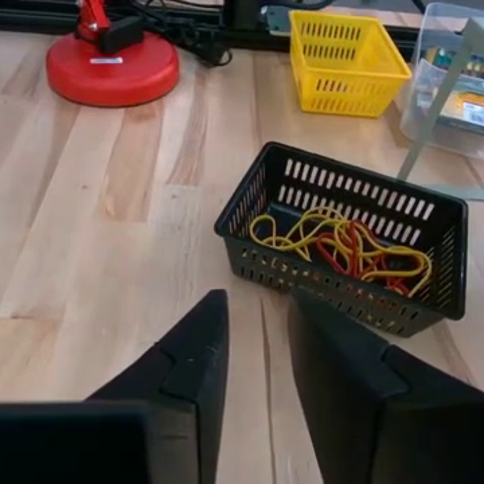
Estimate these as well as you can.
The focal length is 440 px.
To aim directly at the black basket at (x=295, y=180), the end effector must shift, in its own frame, down.
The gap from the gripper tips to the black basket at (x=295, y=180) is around 25.5 cm.
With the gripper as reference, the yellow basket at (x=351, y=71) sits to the right.
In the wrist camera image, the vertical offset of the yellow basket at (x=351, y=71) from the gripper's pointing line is 5.8 cm up.
